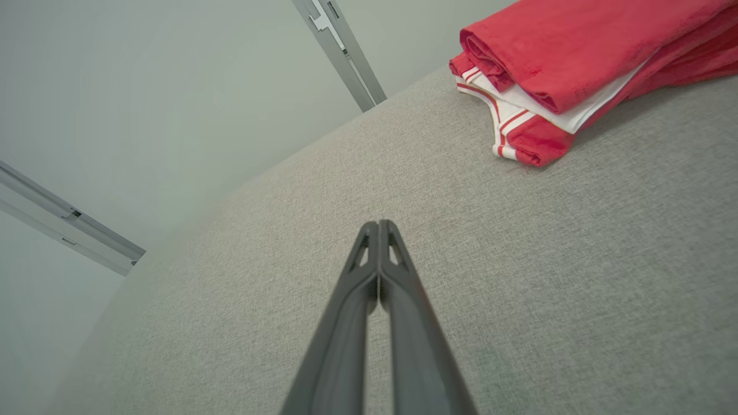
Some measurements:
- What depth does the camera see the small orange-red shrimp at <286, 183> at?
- No small orange-red shrimp in view.
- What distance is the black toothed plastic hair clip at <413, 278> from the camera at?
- Black toothed plastic hair clip not found.
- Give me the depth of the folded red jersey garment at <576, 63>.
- About 18.6 centimeters.
